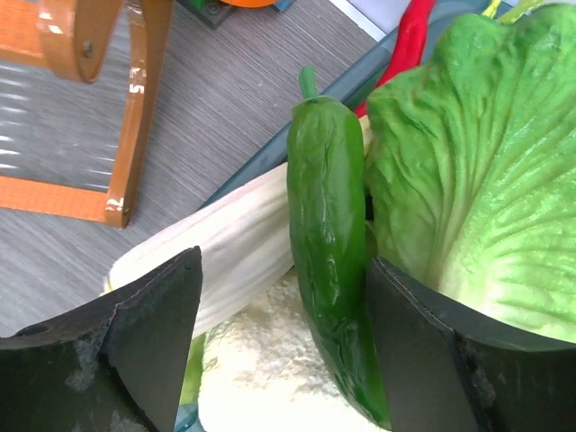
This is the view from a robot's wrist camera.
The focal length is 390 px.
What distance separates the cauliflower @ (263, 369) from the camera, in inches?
Close to 7.2 in.

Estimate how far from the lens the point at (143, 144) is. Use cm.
Looks like 27.1 cm.

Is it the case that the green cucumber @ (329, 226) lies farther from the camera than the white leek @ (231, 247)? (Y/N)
N.

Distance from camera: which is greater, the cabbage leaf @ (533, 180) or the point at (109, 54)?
The point at (109, 54), I'd say.

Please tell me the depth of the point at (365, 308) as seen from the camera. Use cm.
Estimated at 14.2 cm.

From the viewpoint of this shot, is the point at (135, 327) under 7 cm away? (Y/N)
N.

